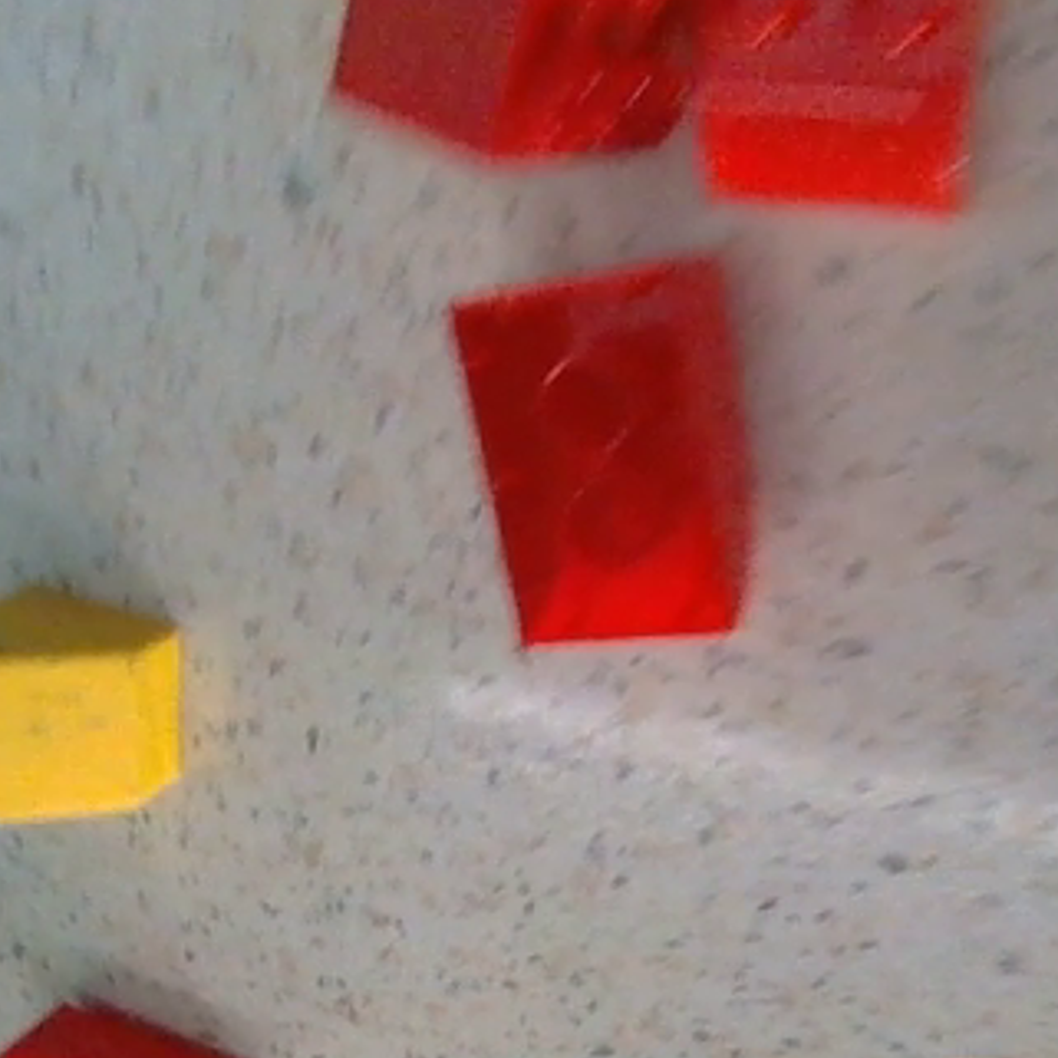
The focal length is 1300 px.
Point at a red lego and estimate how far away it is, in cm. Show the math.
Location: (601, 380)
Edges: (584, 279), (643, 634)
Size in the image = sqrt((643 - 584)^2 + (634 - 279)^2) = 360 px
Physical size ≈ 4.6 cm
Depth = focal length * physical size / size in the image = 1300 * 4.6 / 360 = 16.6 cm
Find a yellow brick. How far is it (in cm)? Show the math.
Location: (44, 700)
Edges: (42, 588), (42, 819)
Size in the image = 819 - 588 = 231 px
Physical size ≈ 4.1 cm
Depth = focal length * physical size / size in the image = 1300 * 4.1 / 231 = 23.1 cm
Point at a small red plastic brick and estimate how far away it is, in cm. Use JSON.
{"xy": [519, 1], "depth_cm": 12.5}
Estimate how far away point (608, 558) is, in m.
0.172
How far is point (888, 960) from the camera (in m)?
0.210
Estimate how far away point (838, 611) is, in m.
0.190
